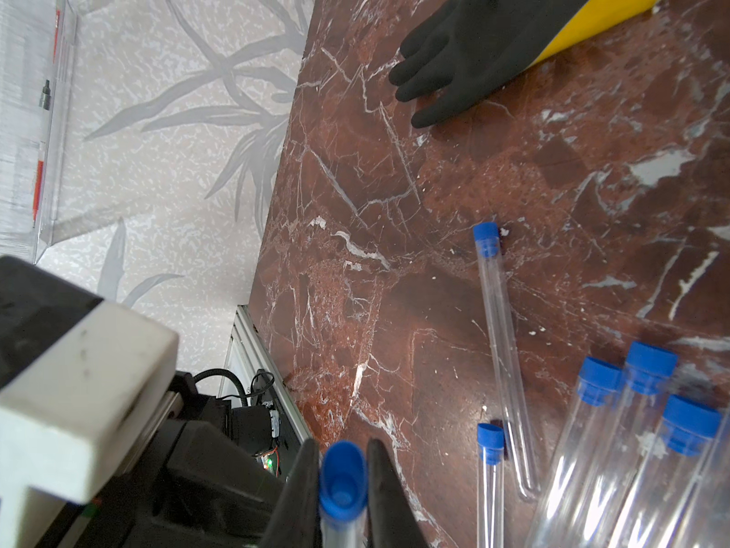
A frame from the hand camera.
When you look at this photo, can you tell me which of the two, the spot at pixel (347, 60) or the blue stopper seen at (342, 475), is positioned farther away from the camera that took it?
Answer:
the spot at pixel (347, 60)
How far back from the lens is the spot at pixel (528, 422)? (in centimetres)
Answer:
about 19.5 centimeters
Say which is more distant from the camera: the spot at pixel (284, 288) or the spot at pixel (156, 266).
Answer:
the spot at pixel (156, 266)
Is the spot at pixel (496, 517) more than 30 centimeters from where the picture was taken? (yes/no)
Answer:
no
